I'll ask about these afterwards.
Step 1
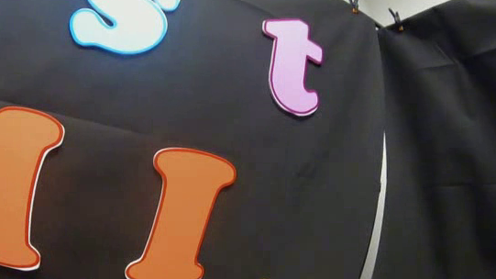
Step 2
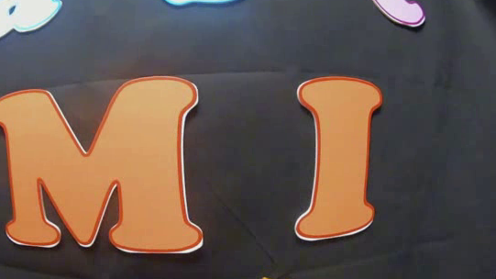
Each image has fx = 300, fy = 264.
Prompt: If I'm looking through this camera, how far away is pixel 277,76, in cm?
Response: It's about 21.2 cm away.

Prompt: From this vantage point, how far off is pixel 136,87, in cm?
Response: Estimated at 19.0 cm.

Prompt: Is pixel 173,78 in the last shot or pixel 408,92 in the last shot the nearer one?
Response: The nearer one is pixel 173,78 in the last shot.

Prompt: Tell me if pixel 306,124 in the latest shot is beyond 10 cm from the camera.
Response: yes

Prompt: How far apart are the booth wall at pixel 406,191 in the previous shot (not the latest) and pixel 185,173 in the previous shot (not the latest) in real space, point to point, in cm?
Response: Best guess: 63.4 cm.

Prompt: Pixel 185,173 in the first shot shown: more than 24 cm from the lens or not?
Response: yes

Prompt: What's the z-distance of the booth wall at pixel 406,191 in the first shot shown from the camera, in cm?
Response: 74.4 cm from the camera.

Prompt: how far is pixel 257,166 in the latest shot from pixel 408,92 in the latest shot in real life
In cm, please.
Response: The distance is about 16.5 cm.

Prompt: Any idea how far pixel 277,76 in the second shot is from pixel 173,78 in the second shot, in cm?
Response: ~7.5 cm

